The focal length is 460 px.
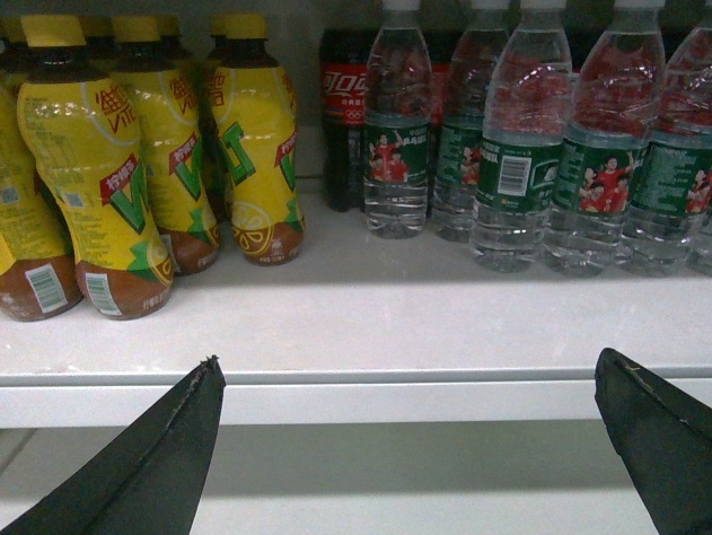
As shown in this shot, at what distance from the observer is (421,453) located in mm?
531

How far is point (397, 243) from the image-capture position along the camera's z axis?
1.523 ft

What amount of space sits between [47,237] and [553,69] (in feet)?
1.287

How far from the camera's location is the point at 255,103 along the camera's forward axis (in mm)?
347

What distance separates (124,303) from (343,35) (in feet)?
1.032

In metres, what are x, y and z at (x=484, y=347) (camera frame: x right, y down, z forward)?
(0.092, 0.057, 0.320)

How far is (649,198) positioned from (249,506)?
486 millimetres

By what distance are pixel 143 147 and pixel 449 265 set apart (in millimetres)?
274

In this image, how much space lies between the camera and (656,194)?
36.2cm

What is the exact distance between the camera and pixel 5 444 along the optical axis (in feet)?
1.646

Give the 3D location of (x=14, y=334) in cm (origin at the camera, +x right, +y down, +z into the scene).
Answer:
(-25.3, 5.0, 33.7)

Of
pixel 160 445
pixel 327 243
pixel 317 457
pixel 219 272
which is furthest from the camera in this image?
pixel 317 457

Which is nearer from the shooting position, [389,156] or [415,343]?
[415,343]

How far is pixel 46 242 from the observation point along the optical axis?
335 millimetres

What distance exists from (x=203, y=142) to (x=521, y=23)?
0.278 meters

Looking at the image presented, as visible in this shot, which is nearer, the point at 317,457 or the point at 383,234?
the point at 383,234

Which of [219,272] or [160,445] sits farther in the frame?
[219,272]

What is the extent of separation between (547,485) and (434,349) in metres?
0.298

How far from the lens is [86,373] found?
0.991 ft

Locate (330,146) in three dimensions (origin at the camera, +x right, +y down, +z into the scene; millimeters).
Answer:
(-28, -132, 497)

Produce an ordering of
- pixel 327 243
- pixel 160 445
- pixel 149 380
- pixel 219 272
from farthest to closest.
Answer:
1. pixel 327 243
2. pixel 219 272
3. pixel 149 380
4. pixel 160 445

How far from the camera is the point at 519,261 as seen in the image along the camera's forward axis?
40.0 centimetres

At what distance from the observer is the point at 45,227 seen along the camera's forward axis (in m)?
0.333
